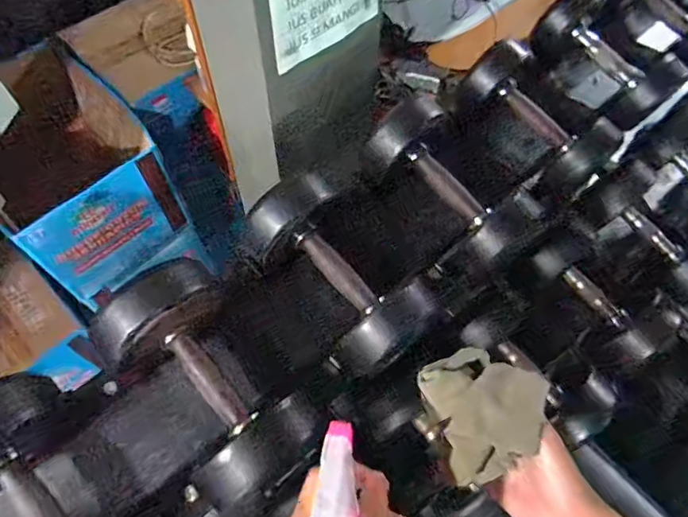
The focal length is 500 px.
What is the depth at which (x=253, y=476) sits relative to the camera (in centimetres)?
52.8

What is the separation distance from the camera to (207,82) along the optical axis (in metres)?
0.904

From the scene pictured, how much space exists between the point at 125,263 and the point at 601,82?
99.4cm

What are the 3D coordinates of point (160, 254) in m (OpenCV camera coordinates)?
(-0.405, -0.010, 1.096)

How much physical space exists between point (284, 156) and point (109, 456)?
0.532 meters

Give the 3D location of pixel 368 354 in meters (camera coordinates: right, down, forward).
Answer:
(0.029, 0.114, 0.595)

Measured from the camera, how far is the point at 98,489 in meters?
0.568

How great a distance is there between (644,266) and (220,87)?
0.931 metres

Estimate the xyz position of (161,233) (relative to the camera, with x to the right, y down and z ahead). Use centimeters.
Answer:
(-39.1, -5.4, 106.6)

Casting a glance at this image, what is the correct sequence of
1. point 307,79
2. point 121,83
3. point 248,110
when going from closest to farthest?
point 307,79
point 248,110
point 121,83

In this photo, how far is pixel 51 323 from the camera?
1285 millimetres

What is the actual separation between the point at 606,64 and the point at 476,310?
0.490 meters

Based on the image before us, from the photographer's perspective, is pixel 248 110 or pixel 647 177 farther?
pixel 647 177

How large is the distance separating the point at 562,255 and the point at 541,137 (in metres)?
0.268

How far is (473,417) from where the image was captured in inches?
14.89

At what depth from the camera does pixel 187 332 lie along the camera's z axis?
1.955ft

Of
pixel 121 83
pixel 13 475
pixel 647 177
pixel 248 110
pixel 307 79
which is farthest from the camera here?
pixel 121 83

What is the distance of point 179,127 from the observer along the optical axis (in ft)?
3.493

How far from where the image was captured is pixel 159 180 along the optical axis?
1.034 m

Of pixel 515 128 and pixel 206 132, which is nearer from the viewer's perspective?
pixel 515 128

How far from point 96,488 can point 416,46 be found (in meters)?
0.991

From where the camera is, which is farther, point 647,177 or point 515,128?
point 647,177

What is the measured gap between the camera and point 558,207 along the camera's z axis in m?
0.938
